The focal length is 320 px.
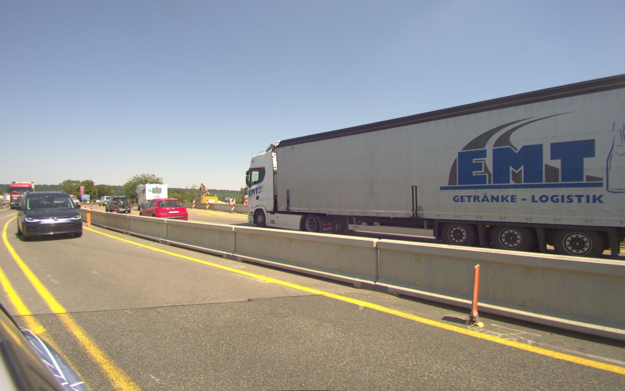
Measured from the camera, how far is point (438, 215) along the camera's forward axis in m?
9.38

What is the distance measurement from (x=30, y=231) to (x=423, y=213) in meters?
14.6

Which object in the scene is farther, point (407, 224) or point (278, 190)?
point (278, 190)

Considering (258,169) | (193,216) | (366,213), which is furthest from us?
(193,216)

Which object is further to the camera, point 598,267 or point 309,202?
point 309,202

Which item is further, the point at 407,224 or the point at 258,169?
the point at 258,169

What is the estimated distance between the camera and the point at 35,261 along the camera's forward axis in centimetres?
826

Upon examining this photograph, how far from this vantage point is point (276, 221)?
1482cm

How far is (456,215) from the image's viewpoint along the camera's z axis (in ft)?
29.5

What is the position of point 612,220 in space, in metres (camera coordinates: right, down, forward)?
(6.34, 0.52, 6.75)

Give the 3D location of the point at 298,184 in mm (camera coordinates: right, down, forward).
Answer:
(-409, -400, 13630)

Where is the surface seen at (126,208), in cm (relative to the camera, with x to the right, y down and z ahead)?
(-1642, 126, 2944)

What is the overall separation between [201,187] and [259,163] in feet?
165

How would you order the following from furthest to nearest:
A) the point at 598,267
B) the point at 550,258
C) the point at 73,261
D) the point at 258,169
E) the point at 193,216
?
1. the point at 193,216
2. the point at 258,169
3. the point at 73,261
4. the point at 550,258
5. the point at 598,267

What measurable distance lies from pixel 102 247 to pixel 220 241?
501cm

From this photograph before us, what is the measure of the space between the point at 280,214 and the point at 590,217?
35.0 ft

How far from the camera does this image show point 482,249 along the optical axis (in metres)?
4.15

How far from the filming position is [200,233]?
905cm

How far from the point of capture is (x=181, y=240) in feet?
32.1

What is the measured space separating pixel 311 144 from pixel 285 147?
2.57m

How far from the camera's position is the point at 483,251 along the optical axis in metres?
4.01

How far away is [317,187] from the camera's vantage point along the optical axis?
504 inches

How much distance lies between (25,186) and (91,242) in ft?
176
